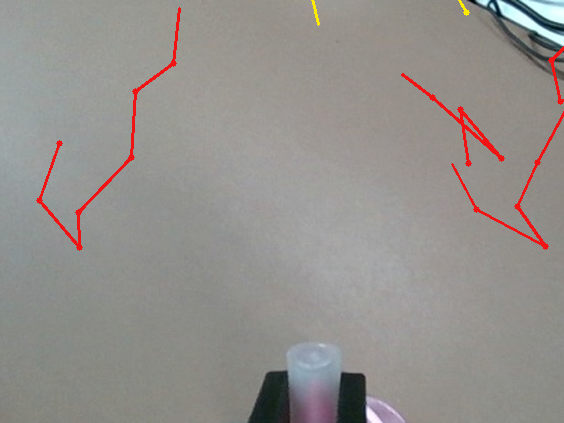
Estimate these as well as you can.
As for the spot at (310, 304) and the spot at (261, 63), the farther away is the spot at (261, 63).
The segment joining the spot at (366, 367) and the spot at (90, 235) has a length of 279 millimeters.
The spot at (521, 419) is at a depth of 327 millimeters.
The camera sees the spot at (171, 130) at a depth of 511 millimeters.
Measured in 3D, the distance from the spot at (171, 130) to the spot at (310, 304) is 217 millimeters.
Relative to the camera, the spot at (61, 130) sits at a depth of 561 millimeters.
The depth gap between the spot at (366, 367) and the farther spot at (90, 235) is 128 millimeters.
